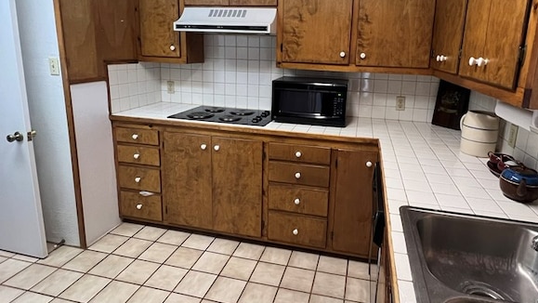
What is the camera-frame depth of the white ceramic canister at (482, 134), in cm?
183.5
